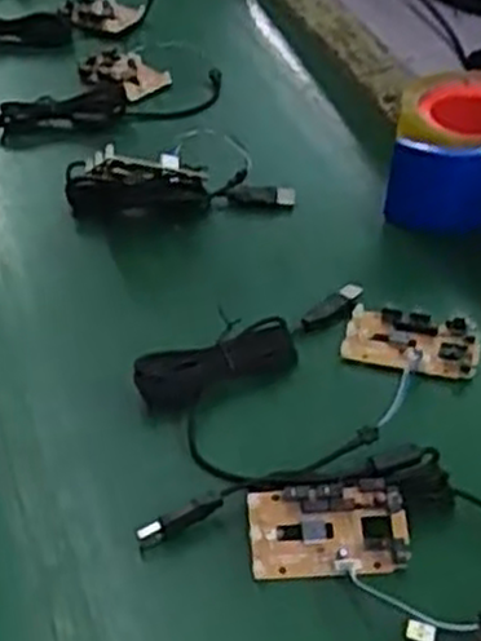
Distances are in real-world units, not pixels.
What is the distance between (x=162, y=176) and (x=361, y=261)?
15.3 centimetres

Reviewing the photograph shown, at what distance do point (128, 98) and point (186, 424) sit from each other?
388 millimetres

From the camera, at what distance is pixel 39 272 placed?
67.1 centimetres

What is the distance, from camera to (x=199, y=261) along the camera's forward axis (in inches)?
26.90

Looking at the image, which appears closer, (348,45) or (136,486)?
(136,486)

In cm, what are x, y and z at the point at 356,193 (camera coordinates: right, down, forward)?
(8.5, -9.3, 74.3)

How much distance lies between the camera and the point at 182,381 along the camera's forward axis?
562mm

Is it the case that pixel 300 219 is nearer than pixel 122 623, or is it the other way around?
pixel 122 623

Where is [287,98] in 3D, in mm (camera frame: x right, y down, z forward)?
(38, -185, 846)

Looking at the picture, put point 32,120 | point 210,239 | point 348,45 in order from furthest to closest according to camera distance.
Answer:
point 348,45
point 32,120
point 210,239

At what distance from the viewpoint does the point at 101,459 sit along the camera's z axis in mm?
539

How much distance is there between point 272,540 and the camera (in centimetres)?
48.0

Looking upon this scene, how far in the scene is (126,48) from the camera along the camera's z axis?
36.15 inches

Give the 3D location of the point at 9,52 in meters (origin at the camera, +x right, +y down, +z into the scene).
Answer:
(-0.219, -0.252, 0.935)

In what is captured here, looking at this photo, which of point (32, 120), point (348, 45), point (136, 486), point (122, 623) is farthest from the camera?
point (348, 45)

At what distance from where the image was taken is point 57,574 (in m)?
0.466

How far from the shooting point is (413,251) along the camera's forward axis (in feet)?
2.296

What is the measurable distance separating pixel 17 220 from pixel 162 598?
0.341 metres

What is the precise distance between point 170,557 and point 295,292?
0.739 feet

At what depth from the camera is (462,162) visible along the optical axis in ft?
2.250

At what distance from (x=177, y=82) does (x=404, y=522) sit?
509 mm

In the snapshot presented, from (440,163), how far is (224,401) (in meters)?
0.244

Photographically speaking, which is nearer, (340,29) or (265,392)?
(265,392)
